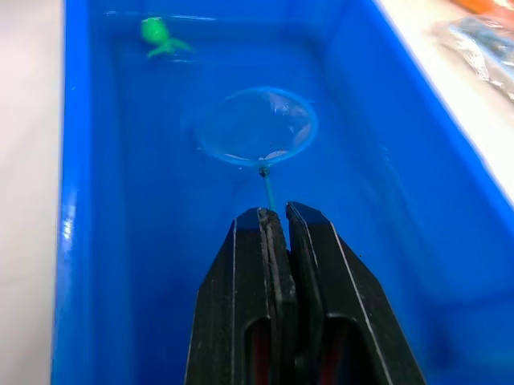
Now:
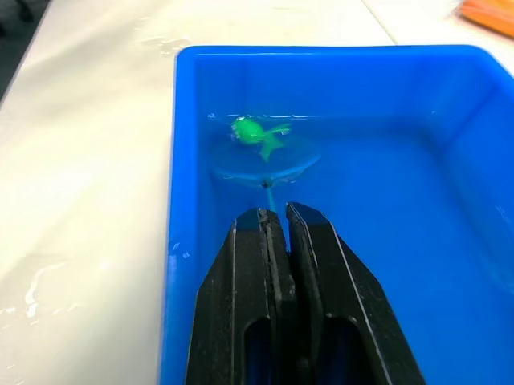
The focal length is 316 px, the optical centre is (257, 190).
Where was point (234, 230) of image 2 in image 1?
on the gripper
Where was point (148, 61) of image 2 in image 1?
out of view
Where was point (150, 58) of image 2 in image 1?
out of view
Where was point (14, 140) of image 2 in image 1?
out of view
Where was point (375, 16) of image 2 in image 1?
out of view
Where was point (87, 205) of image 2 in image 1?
out of view
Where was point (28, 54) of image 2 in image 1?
out of view
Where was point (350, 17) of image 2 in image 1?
out of view
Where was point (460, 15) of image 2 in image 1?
out of view
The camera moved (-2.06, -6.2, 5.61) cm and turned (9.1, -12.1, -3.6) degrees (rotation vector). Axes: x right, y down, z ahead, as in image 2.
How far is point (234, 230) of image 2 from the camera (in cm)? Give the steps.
In image 1: it moves with the camera, so can't triangulate
Estimated depth ≈ 7.2 cm
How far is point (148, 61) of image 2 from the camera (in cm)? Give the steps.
In image 1: out of view, so can't triangulate
Estimated depth ≈ 31.2 cm
